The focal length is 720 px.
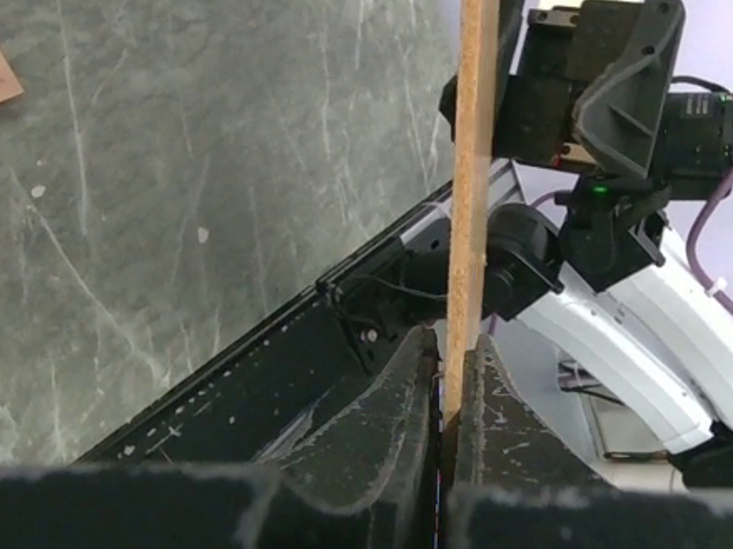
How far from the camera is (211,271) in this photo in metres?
0.49

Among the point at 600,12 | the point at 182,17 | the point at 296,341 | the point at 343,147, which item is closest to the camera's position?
the point at 600,12

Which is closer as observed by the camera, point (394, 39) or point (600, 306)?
point (600, 306)

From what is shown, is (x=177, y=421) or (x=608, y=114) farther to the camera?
(x=177, y=421)

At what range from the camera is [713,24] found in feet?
2.23

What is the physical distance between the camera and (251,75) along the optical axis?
544 mm

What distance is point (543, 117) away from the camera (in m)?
0.40

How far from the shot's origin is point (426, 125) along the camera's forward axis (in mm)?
734

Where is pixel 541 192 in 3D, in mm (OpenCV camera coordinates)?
(210, -98, 841)

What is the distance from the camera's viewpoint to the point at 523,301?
55.9cm

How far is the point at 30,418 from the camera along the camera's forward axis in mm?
393

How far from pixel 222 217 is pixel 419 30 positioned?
355 mm

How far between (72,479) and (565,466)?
0.181 feet

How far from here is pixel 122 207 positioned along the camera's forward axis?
44.7 centimetres

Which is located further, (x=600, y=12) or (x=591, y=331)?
(x=591, y=331)

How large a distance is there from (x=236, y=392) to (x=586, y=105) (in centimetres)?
29.9

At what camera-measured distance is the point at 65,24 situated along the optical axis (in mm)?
433

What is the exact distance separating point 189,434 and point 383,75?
0.38 meters

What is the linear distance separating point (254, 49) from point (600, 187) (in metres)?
0.27

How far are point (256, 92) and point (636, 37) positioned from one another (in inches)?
11.31

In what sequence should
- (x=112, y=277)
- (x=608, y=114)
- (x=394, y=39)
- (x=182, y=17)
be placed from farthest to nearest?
(x=394, y=39), (x=182, y=17), (x=112, y=277), (x=608, y=114)

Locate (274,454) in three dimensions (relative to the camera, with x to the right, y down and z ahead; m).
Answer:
(-0.060, 0.122, 0.508)

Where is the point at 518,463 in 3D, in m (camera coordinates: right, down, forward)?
(0.017, 0.021, 0.080)
